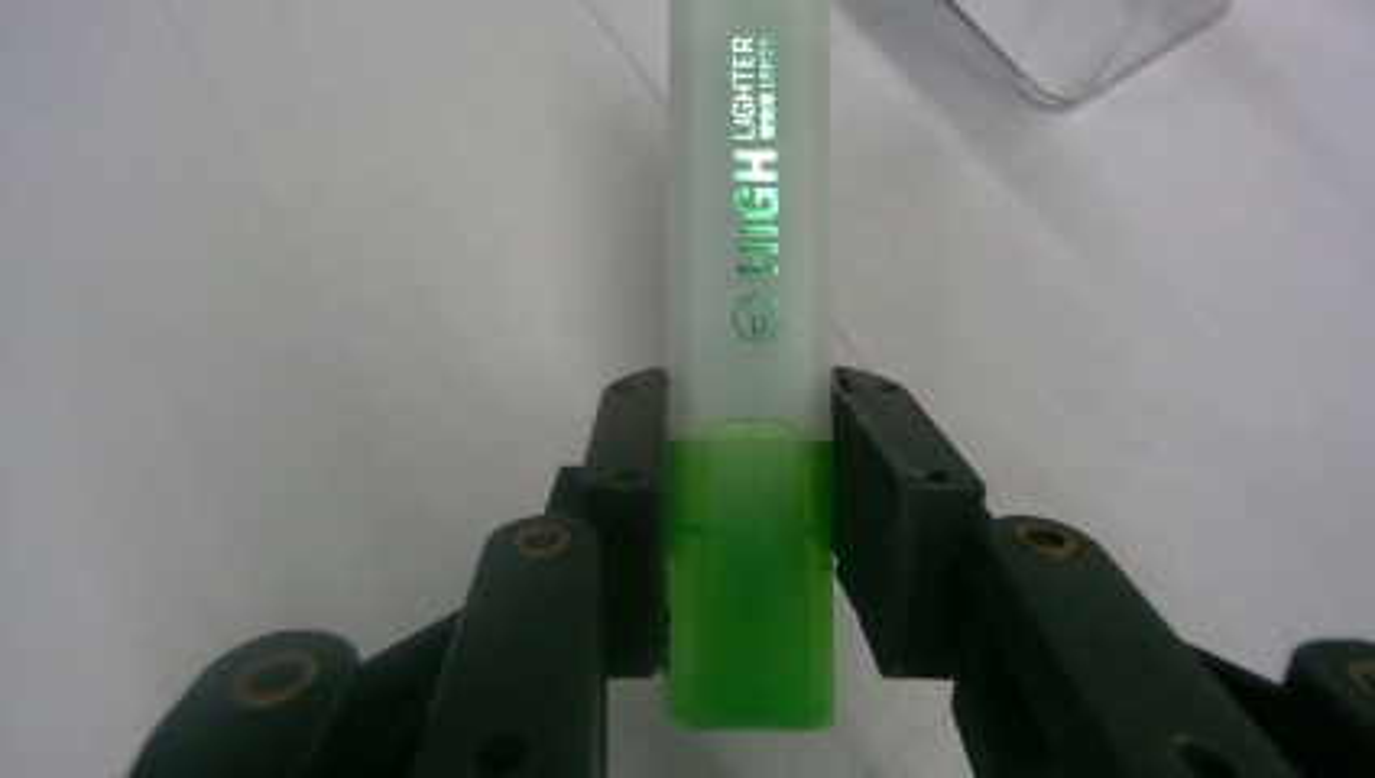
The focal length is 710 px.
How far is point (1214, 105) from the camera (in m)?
0.162
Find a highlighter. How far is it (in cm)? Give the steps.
Position in the image: (747, 403)
Endpoints: (666, 364), (828, 364)
Apparent size = 828 - 666 = 162 px
Actual size ≈ 2.0 cm
Depth = focal length * actual size / apparent size = 710 * 2.0 / 162 = 8.8 cm
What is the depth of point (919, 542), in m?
0.071
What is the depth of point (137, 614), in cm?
13.8
